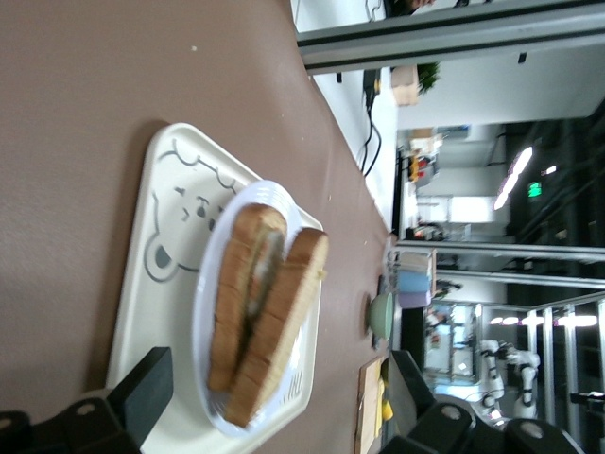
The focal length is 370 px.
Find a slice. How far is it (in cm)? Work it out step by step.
Location: (293, 292)
Endpoints: (238, 425), (318, 231)
Apparent size = √((318 − 238)² + (425 − 231)²) = 210 px
True size ≈ 14.0 cm
Depth = focal length × true size / apparent size = 370 × 14.0 / 210 = 24.7 cm
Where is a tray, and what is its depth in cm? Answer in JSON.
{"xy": [192, 177], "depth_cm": 28.2}
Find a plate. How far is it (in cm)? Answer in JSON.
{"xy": [266, 191], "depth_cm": 31.9}
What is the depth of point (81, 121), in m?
0.195
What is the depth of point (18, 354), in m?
0.168
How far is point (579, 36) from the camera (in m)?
0.345
